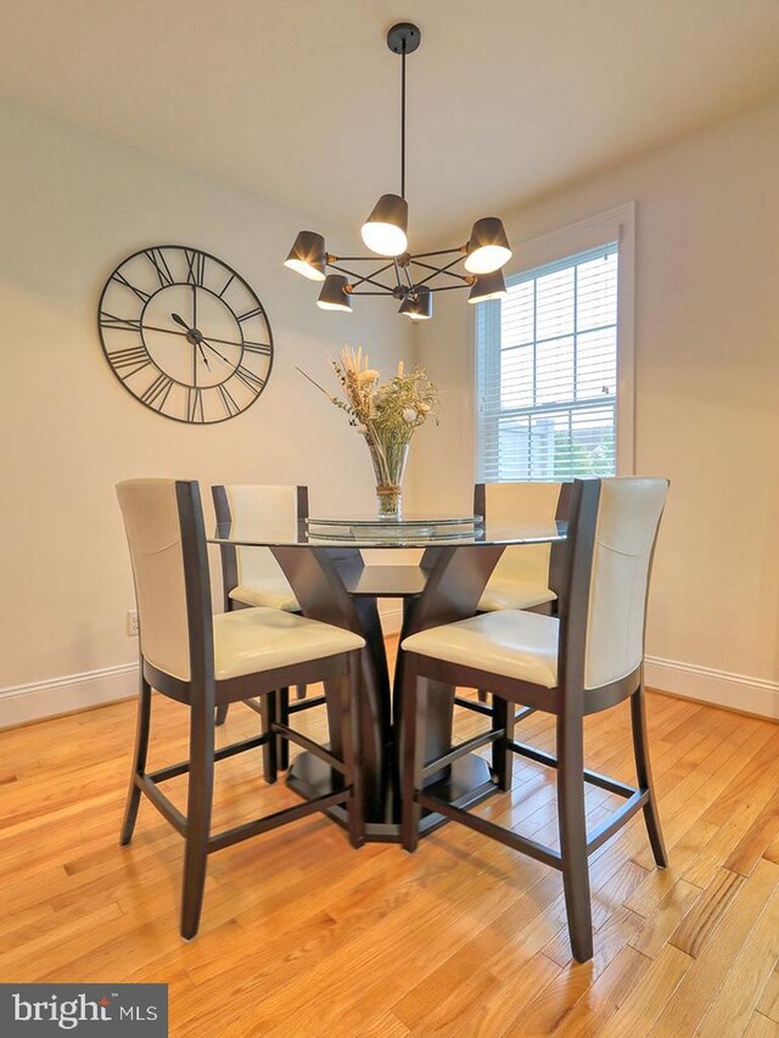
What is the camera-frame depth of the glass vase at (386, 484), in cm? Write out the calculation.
Edge pixels: (391, 444), (383, 519)
Real span parallel to the image plane ~ 27.7 cm
Apparent span = sqrt((391 - 383)**2 + (519 - 444)**2) = 75 px
Focal length ~ 550 px
Depth = focal length * real span / apparent span = 550 * 27.7 / 75 = 203.1 cm
